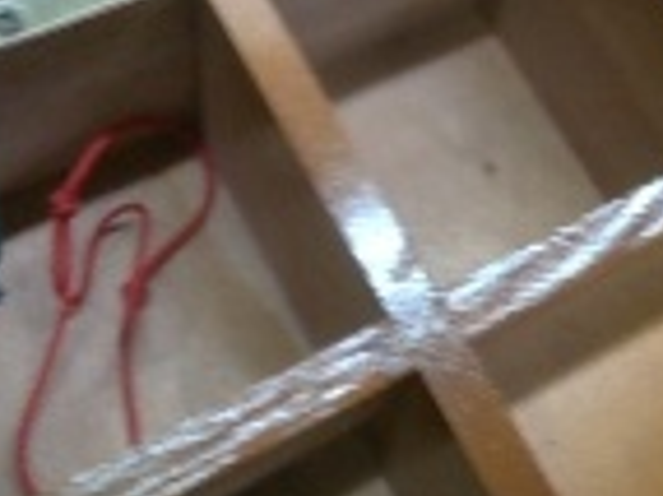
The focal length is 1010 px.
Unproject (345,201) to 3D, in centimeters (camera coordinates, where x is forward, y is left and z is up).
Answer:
(13.2, -0.2, 0.6)

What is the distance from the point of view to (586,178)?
194 mm

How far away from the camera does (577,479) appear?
17.4cm

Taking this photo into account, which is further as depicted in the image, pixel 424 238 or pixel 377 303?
pixel 424 238

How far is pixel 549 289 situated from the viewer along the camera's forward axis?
0.132 m

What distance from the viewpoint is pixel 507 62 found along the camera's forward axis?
201mm

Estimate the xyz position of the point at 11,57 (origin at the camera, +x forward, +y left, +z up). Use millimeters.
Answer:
(137, 43, 26)

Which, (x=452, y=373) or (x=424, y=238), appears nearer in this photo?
(x=452, y=373)

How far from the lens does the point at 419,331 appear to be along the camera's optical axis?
0.127 metres

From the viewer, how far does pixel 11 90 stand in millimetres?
145

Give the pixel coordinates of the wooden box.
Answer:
(595, 322)

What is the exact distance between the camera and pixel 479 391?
4.93 inches

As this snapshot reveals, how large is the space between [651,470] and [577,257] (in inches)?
2.37

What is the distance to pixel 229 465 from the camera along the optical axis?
11.9 centimetres

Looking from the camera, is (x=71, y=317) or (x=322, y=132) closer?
(x=322, y=132)

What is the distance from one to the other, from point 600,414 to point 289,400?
0.078 m

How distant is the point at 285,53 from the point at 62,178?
5.6cm

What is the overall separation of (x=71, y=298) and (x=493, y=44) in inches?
3.79
